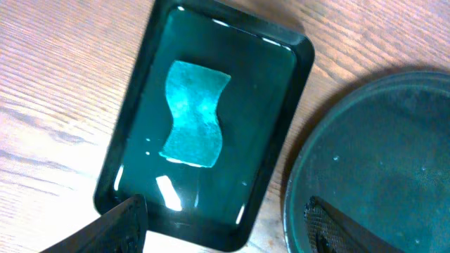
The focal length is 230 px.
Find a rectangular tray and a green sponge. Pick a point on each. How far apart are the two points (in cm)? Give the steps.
Rectangular tray: at (200, 34), depth ≈ 28.3 cm
Green sponge: at (195, 83), depth ≈ 25.8 cm
Difference in the image plane ≈ 6.7 cm
Depth difference = 28.3 − 25.8 = 2.5 cm
Total distance = √(difference in the image plane² + depth difference²) = √(6.7² + 2.5²) = 7.2 cm
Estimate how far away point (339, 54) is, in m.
0.303
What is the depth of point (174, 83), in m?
0.260
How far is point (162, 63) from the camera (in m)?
0.281
